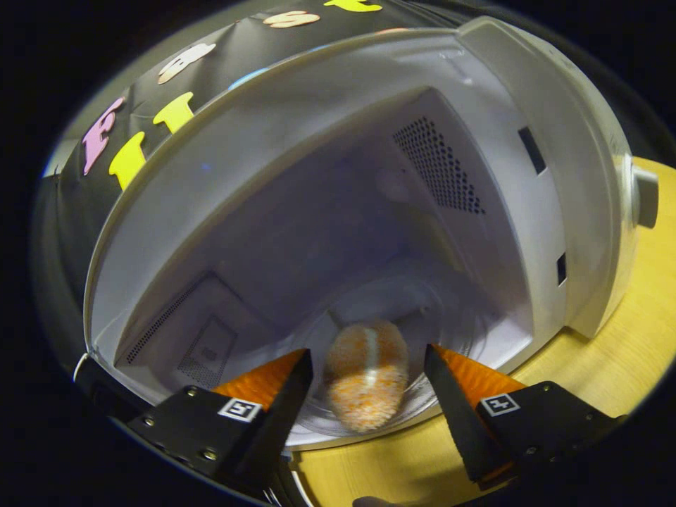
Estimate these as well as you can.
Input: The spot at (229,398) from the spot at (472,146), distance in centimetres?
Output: About 15.0 cm.
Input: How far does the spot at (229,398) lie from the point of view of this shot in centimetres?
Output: Roughly 6.9 cm.
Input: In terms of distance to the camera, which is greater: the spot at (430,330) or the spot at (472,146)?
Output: The spot at (430,330) sits farther back.
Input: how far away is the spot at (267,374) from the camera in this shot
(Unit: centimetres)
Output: That's 10.4 cm.
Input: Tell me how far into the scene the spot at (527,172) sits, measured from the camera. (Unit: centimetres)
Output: 6.1 cm or so.
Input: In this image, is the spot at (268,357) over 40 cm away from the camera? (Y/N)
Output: N.
